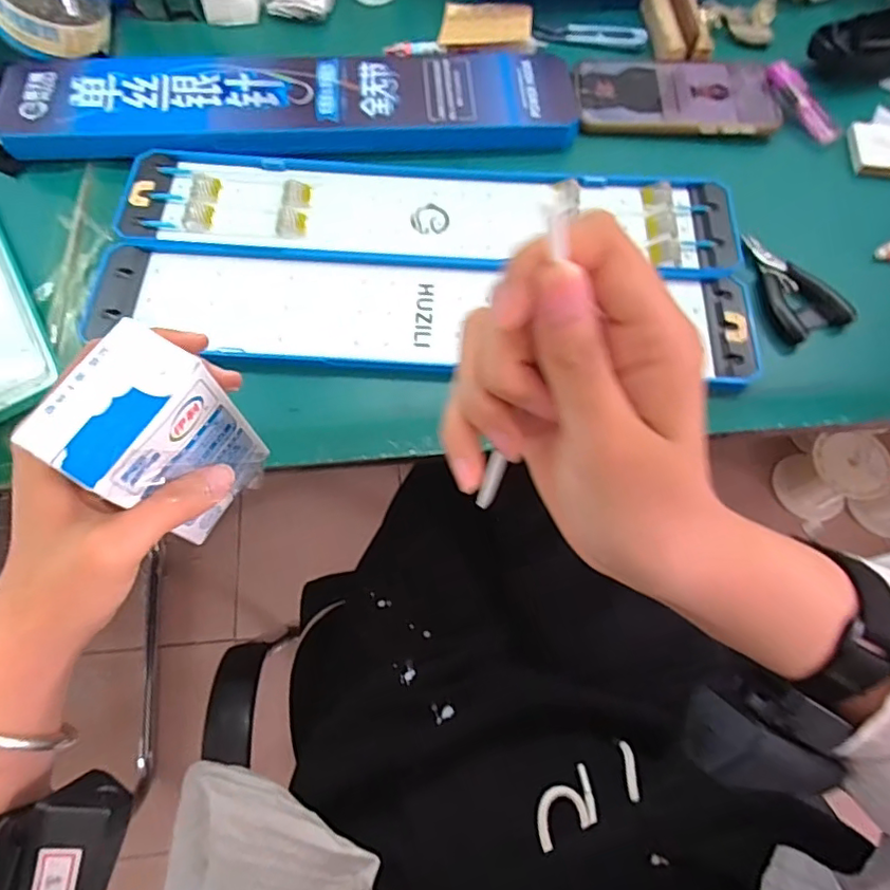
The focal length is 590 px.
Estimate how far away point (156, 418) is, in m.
0.253
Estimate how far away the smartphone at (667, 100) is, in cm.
49.9
